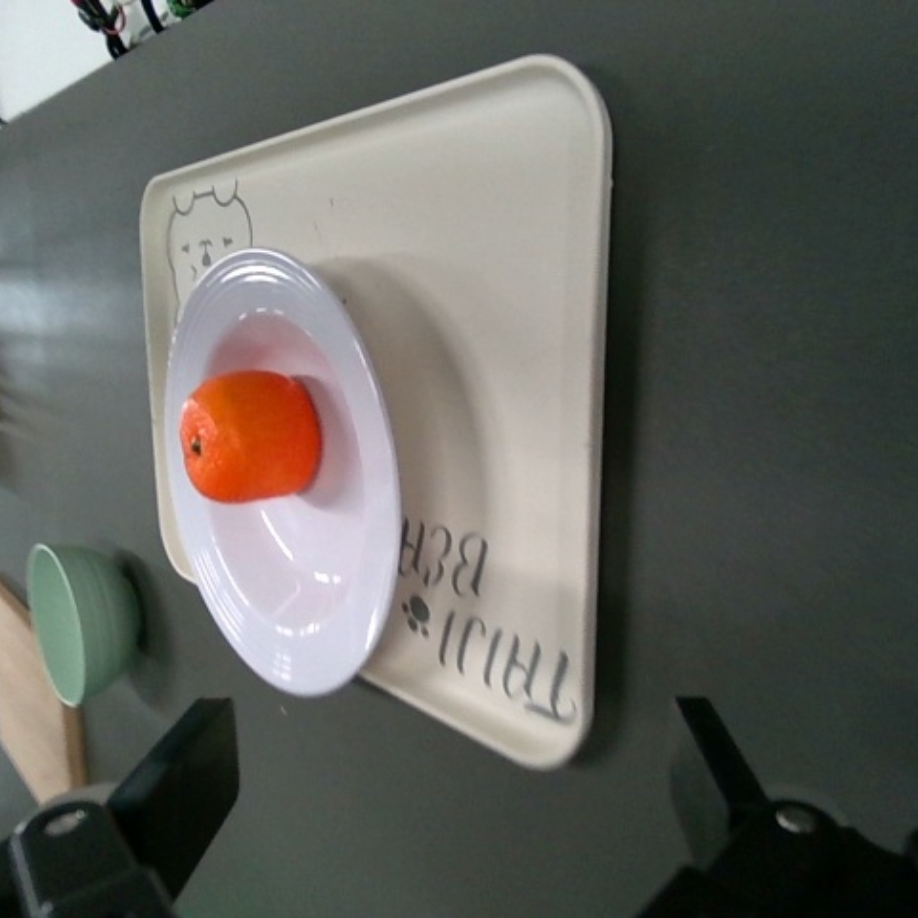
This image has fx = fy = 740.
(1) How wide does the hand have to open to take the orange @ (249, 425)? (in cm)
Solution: ~6.6 centimeters
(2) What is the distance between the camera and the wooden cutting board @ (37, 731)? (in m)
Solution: ~0.866 meters
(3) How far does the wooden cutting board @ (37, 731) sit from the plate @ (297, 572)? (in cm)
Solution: ~66.9 centimeters
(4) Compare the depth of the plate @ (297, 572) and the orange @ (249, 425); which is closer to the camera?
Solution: the orange
